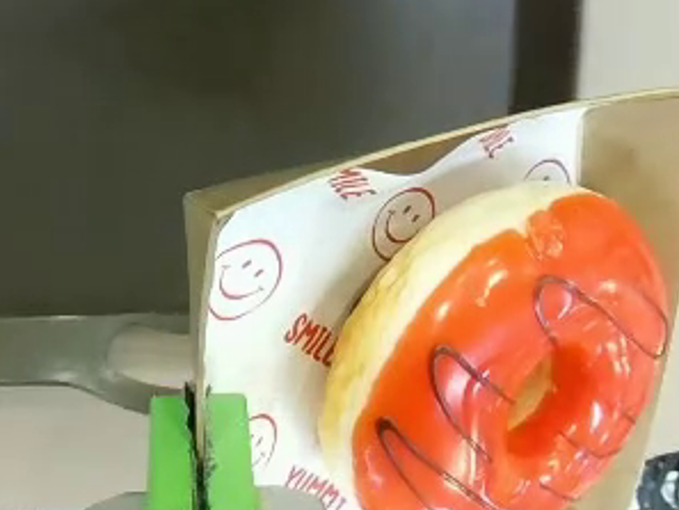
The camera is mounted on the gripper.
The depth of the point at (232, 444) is 0.125 meters.
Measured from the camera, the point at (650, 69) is 0.334 meters away.
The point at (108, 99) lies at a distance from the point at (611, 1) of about 0.205 meters.
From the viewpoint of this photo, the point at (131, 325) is 0.342 meters away.
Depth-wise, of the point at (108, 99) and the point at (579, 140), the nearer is the point at (579, 140).
